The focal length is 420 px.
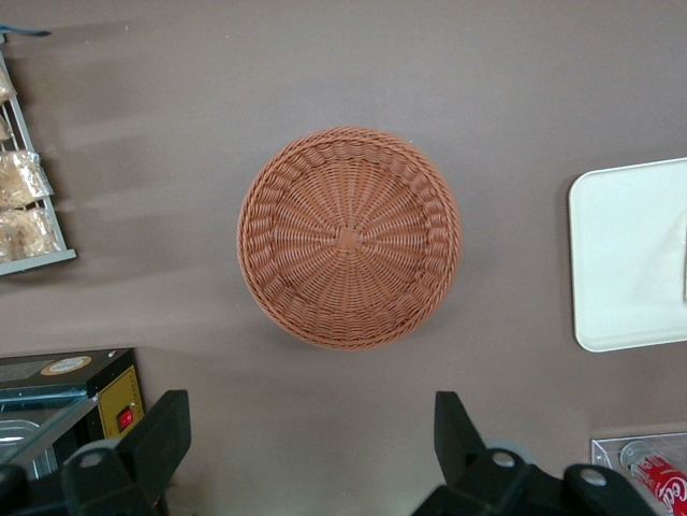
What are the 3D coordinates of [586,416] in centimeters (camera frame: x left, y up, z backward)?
(-37.3, -23.7, -64.1)

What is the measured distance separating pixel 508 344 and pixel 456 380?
9.4cm

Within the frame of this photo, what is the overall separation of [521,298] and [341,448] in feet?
1.188

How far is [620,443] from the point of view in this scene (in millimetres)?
646

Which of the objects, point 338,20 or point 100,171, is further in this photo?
point 100,171

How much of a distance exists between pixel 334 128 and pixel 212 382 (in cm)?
42.0

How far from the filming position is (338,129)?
513 millimetres

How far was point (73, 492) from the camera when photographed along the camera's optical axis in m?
0.092

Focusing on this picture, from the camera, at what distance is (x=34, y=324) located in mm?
631

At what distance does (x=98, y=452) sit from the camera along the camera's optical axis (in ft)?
0.352

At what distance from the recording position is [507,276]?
60.3cm

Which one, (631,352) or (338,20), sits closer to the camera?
(338,20)

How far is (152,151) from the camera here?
579 mm

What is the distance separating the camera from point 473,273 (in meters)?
0.602

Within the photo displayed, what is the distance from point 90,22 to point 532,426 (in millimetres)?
857

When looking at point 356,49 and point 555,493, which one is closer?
point 555,493

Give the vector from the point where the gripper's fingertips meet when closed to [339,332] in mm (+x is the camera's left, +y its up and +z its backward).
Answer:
(-3, -44, -417)

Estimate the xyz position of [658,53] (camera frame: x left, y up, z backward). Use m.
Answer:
(-0.407, 0.274, -0.542)

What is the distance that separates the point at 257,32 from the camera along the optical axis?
21.54 inches

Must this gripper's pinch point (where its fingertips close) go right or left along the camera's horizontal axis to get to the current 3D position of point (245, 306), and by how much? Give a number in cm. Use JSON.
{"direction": "left", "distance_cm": 13.8}

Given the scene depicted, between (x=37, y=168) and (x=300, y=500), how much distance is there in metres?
0.632

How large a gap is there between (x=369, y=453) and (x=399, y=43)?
0.603 metres

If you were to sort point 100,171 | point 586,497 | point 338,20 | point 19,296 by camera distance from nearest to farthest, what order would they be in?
point 586,497 < point 338,20 < point 100,171 < point 19,296

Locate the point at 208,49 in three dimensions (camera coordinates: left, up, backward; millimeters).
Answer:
(184, 285, -552)

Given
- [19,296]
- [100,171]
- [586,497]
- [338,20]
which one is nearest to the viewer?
[586,497]

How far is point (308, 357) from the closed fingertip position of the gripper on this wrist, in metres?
0.479

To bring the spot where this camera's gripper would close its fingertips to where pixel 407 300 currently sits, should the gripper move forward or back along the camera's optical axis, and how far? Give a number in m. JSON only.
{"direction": "forward", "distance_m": 0.418}
